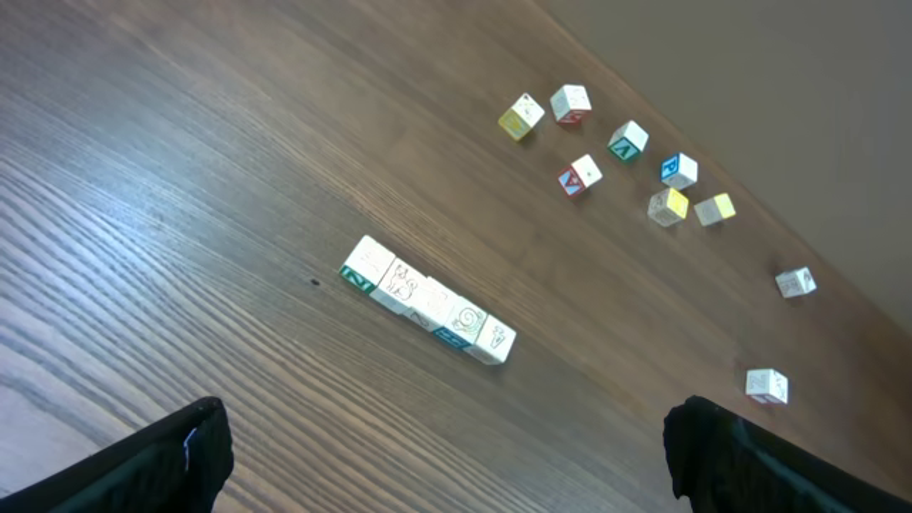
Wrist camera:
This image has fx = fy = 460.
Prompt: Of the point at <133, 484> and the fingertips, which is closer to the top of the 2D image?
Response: The fingertips are nearer the top of the 2D image than the point at <133, 484>.

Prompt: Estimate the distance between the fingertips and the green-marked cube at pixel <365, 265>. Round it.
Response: Distance is 10 in.

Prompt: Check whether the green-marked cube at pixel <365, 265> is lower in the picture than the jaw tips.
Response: No.

